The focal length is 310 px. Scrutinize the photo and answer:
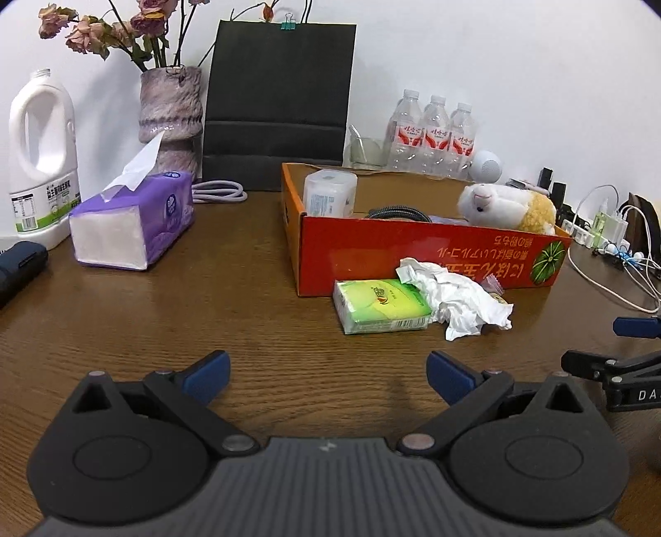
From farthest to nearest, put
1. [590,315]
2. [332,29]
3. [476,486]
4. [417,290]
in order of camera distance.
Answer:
[332,29], [590,315], [417,290], [476,486]

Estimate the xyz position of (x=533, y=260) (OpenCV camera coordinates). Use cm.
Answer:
(22.7, -1.8, 28.8)

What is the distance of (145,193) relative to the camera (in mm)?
246

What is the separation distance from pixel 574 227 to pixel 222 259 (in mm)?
740

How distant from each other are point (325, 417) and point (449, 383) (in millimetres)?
76

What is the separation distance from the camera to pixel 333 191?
272 mm

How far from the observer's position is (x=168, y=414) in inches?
2.81

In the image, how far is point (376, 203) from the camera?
461mm

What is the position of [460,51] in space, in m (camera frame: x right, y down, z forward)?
(0.296, -0.511, 0.513)

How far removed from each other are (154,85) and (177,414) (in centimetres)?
58.2

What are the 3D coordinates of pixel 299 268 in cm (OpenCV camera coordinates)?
(-2.3, -0.7, 24.0)

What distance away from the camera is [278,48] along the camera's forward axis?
16.75 inches

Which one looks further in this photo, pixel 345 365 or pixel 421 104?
pixel 421 104

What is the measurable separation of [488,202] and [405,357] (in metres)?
0.198

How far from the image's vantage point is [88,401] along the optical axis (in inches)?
2.64

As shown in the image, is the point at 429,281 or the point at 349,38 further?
the point at 349,38

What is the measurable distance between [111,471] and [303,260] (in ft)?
0.666

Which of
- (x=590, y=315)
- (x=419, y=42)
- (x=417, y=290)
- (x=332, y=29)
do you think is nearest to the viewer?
(x=417, y=290)

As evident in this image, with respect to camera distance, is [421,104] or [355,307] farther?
[421,104]

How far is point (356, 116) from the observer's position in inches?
23.40

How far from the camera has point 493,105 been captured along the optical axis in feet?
1.904

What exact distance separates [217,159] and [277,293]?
14.23 inches

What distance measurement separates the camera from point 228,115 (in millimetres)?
466
